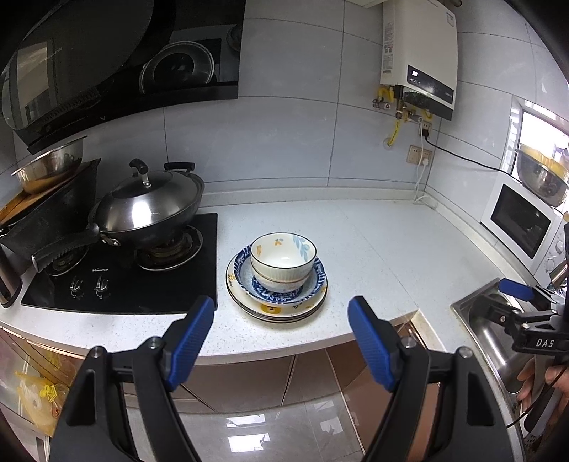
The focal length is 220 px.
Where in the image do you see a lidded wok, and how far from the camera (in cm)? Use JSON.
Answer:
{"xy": [148, 209], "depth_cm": 37.0}

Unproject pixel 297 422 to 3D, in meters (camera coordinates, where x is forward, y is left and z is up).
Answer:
(0.750, -0.073, -0.850)

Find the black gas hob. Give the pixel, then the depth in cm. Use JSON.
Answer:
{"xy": [117, 284], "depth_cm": 40.2}

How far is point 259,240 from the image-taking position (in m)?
0.394

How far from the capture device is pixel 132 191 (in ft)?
1.252

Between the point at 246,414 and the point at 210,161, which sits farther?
the point at 246,414

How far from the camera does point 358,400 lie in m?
0.692

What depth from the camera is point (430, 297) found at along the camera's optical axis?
0.431m

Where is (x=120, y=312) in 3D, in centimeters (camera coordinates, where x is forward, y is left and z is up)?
(34.6, 33.8, -15.3)

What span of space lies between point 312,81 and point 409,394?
75.8 centimetres

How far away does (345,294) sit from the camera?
1.454ft

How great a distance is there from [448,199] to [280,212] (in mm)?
783

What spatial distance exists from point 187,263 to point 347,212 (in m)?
0.546

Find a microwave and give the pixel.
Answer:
(519,220)

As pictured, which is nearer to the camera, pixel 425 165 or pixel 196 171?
pixel 196 171

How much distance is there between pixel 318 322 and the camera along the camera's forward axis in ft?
1.265

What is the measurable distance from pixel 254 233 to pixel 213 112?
0.397 metres

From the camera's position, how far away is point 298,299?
366mm

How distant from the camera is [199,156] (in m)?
0.636

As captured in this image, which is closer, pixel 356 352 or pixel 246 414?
pixel 356 352

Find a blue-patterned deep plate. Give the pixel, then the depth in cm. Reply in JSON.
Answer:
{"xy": [315, 281], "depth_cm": 38.9}
